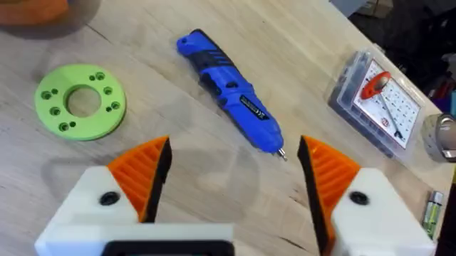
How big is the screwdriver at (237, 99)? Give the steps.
Actual size ≈ 22.6 cm
Edge pixels: (185, 36), (284, 154)
Size in pixels = √((284 - 185)² + (154 - 36)²) = 154 px
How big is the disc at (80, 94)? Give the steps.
Actual size ≈ 8.6 cm
Edge pixels: (80, 65), (80, 139)
Size in pixels = 139 - 65 = 74 px
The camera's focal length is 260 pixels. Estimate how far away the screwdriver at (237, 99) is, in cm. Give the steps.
Distance from the camera = focal length · actual size / size in pixels = 260 · 22.6 / 154 = 38.2 cm
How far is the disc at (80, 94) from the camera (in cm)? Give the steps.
Distance from the camera = focal length · actual size / size in pixels = 260 · 8.6 / 74 = 30.2 cm
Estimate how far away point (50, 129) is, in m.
0.280
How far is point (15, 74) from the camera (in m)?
0.289
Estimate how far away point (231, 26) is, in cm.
40.5
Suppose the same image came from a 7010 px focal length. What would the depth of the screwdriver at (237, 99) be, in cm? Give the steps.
Distance from the camera = focal length · actual size / size in pixels = 7010 · 22.6 / 154 = 1028.7 cm
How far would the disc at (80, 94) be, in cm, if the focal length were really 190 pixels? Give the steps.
Distance from the camera = focal length · actual size / size in pixels = 190 · 8.6 / 74 = 22.1 cm
